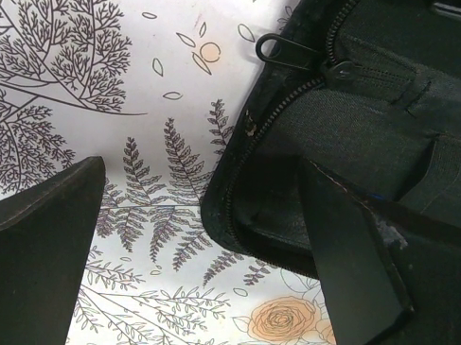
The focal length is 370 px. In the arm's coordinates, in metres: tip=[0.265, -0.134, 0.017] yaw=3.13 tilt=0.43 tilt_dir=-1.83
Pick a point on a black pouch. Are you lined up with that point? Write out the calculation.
Black pouch: at (378, 113)
Spot straight below the gripper: (199, 161)
Error right in the picture ≈ 0.068 m
Error up in the picture ≈ 0.022 m
Picture right, in the arm's axes = (cos(yaw), sin(yaw)) = (cos(3.13), sin(3.13)) = (-1.000, 0.012)
Picture up, in the arm's axes = (-sin(yaw), cos(yaw)) = (-0.012, -1.000)
Move = error right × picture right + error up × picture up = 0.068 × (-1.000, 0.012) + 0.022 × (-0.012, -1.000) = (-0.068, -0.021) m
Goal = tip + move = (0.265, -0.134) + (-0.068, -0.021) = (0.197, -0.155) m
Distance to move = √((-0.068)² + (-0.021)²) = 0.071 m
Lined up (within 0.02 m)? 0.071 ≥ 0.02, so no
